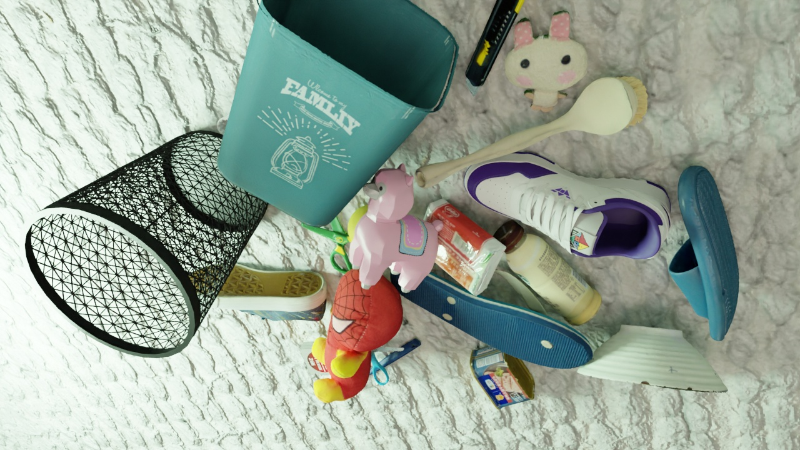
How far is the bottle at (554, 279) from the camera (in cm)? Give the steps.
Edge pixels: (499, 228), (592, 317)
Real size ≈ 16.8 cm
Apparent size = √((592 − 499)² + (317 − 228)²) = 129 px
Focal length ≈ 570 px
Depth = focal length × real size ÷ apparent size = 570 × 16.8 ÷ 129 = 74.2 cm
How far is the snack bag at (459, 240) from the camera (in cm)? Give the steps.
Edge pixels: (424, 218), (494, 272)
Real size ≈ 11.5 cm
Apparent size = √((494 − 424)² + (272 − 218)²) = 88 px
Depth = focal length × real size ÷ apparent size = 570 × 11.5 ÷ 88 = 74.5 cm
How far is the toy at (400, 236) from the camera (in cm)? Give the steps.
Edge pixels: (401, 163), (372, 286)
Real size ≈ 15.4 cm
Apparent size = √((401 − 372)² + (286 − 163)²) = 126 px
Depth = focal length × real size ÷ apparent size = 570 × 15.4 ÷ 126 = 69.7 cm
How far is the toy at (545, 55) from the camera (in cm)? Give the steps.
Edge pixels: (552, 15), (552, 110)
Real size ≈ 10.2 cm
Apparent size = 110 − 15 = 95 px
Depth = focal length × real size ÷ apparent size = 570 × 10.2 ÷ 95 = 61.2 cm
